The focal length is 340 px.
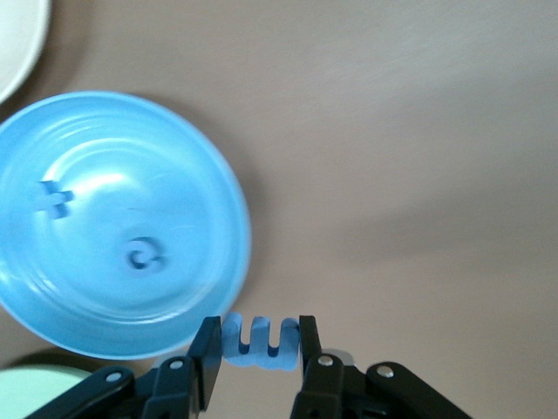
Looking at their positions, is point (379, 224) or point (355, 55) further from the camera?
point (379, 224)

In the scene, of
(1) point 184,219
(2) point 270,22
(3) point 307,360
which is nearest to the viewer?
(3) point 307,360

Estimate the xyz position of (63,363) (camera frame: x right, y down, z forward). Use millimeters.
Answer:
(-192, 134, 294)

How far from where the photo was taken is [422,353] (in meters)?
0.295

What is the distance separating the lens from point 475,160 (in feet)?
0.846

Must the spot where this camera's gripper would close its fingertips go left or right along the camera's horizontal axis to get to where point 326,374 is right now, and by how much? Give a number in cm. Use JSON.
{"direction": "right", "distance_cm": 2.6}

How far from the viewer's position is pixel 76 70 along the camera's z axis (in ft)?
0.788

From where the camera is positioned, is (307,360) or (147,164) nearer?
(307,360)

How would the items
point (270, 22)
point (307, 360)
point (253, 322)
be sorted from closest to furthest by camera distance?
point (307, 360)
point (253, 322)
point (270, 22)

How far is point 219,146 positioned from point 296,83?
0.073m

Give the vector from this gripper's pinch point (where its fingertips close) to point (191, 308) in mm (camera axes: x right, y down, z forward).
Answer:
(-60, 18, 103)

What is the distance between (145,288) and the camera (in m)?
0.272

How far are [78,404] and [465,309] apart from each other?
0.289m

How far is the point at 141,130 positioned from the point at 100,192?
0.059 m

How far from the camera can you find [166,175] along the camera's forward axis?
253 mm

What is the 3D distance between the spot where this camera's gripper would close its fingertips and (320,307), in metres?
0.130

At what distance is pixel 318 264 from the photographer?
0.275 metres

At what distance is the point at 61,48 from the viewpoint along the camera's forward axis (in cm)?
23.7

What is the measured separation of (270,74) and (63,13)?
0.149 m

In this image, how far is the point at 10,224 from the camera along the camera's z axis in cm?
25.5

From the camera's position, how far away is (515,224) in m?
0.270

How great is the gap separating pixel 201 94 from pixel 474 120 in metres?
0.204

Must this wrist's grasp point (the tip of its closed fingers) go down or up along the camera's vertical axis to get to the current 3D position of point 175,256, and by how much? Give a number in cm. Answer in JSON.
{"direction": "up", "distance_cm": 2.4}

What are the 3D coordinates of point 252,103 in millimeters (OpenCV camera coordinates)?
(-21, -79, 247)

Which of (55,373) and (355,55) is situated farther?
(55,373)

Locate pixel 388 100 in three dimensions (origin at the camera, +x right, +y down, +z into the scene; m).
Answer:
(0.079, -0.081, 0.247)

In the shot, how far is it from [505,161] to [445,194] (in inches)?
2.00
